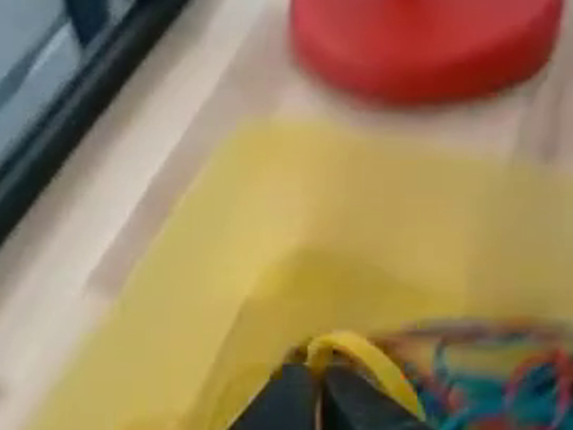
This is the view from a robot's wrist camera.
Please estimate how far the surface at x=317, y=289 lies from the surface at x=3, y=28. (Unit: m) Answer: About 2.256m, straight-line.
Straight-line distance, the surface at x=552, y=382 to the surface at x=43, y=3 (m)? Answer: Roughly 2.404m.
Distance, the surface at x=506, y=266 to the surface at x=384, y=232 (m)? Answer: Somewhere around 0.050m.
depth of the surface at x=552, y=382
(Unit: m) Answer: 0.224m or so.
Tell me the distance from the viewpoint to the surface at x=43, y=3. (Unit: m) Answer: Looks like 2.315m.
